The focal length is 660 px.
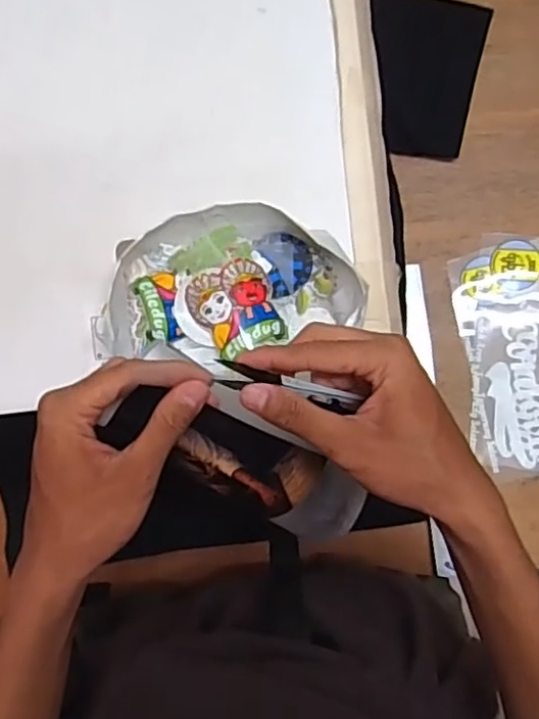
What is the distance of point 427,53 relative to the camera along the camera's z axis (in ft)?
2.311

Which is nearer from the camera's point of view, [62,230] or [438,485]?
[438,485]

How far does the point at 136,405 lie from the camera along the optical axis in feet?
1.316

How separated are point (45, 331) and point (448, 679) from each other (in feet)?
1.384

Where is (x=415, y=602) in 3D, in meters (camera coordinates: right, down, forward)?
(0.119, 0.198, 0.527)

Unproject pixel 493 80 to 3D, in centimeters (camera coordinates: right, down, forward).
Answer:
(23.8, -29.6, 69.8)

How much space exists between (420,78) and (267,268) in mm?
324

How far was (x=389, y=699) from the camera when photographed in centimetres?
39.0

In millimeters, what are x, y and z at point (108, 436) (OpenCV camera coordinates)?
(-97, 47, 399)

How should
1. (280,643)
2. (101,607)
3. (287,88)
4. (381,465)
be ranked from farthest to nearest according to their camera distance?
(101,607)
(287,88)
(280,643)
(381,465)

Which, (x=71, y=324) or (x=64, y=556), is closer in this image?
(x=64, y=556)

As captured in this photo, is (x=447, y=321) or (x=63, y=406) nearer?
(x=63, y=406)

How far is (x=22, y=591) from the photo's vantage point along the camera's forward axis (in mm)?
349

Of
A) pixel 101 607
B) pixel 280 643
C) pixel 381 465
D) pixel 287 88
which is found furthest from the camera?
pixel 101 607

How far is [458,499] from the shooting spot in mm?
348

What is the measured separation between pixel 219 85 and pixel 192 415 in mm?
321

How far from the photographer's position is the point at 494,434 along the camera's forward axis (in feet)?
2.297

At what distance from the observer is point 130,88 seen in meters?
0.564

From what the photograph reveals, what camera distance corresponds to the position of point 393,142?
706mm

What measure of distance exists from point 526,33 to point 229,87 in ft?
1.167

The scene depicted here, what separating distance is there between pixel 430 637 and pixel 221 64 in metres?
0.489

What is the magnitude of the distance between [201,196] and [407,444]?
31.2 cm

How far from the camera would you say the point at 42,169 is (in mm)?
569
